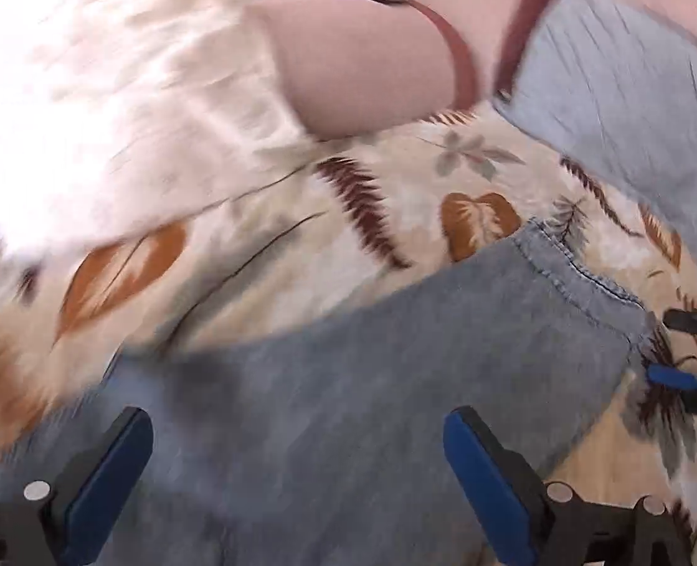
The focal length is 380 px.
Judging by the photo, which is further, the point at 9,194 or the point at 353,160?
the point at 353,160

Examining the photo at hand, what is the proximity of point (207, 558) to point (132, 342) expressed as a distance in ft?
0.580

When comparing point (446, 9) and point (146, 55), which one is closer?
point (146, 55)

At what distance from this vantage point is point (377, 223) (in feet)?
1.244

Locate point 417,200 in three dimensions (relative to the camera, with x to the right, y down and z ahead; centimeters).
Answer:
(7.7, -9.0, 41.3)

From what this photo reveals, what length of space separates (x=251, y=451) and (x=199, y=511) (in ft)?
0.157

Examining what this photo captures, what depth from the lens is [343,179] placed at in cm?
43.6

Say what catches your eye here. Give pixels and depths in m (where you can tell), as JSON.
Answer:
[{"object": "pink pillow", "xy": [365, 68], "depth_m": 0.509}, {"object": "blue-gray jeans", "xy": [365, 386], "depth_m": 0.243}, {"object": "pale blue pillow", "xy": [664, 112]}]

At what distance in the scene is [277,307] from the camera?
0.971 feet

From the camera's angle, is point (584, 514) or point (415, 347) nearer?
point (584, 514)

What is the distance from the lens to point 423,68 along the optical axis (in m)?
0.562

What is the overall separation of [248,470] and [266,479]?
0.039 feet

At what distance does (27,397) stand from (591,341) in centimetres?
46.9

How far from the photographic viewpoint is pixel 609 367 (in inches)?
10.72

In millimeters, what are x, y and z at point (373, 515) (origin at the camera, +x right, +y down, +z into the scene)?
(18, 127, 184)

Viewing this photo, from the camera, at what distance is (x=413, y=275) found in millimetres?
334

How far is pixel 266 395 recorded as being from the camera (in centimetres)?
23.3

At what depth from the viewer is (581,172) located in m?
0.524
